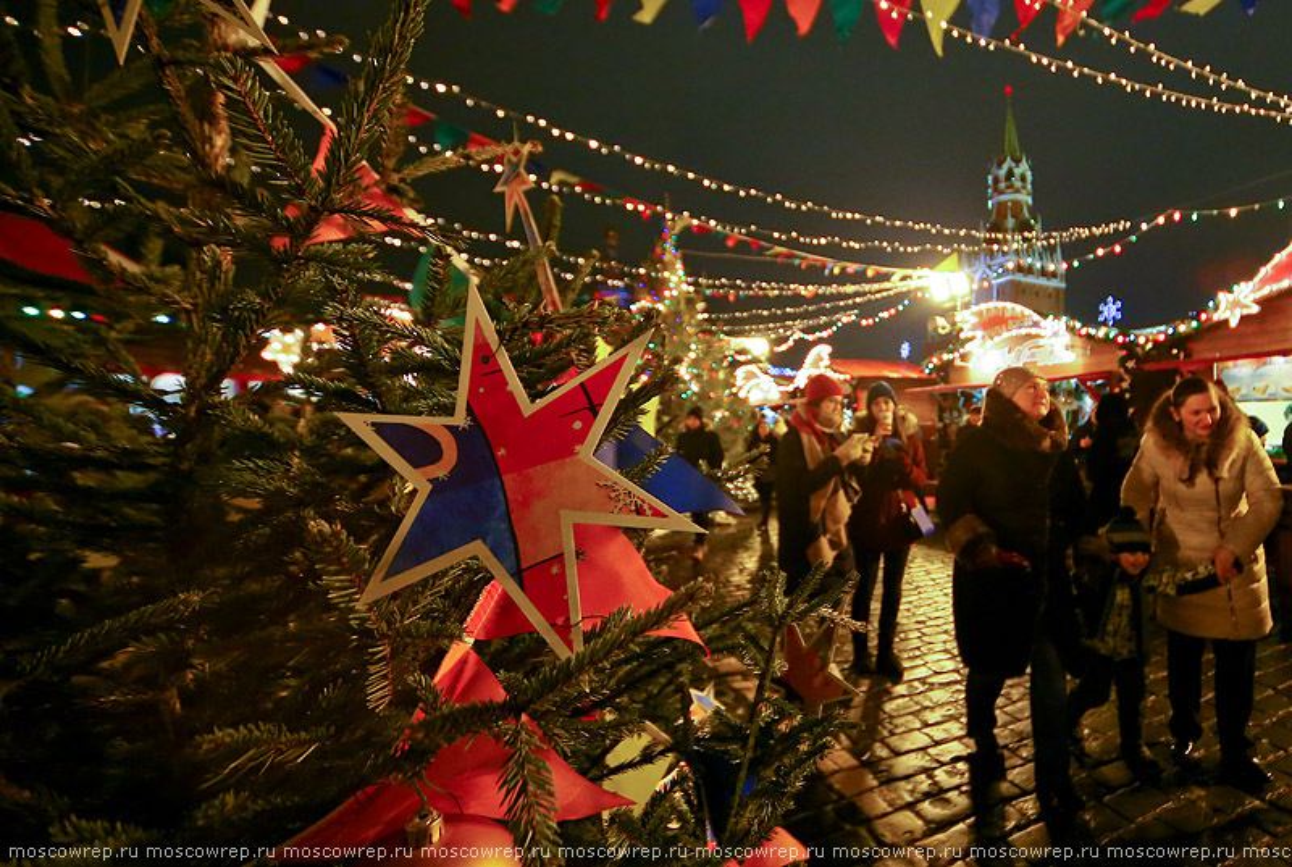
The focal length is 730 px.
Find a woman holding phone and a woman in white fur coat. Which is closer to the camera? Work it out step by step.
Woman holding phone: at (884, 522), depth ≈ 402.5 cm
Woman in white fur coat: at (1221, 531), depth ≈ 284.8 cm
Compare the depths: 284.8 < 402.5
Answer: woman in white fur coat
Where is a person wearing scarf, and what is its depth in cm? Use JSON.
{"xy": [1015, 580], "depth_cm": 275.5}
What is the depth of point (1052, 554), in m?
2.794
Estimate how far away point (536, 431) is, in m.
1.235
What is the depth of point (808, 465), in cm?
395.4
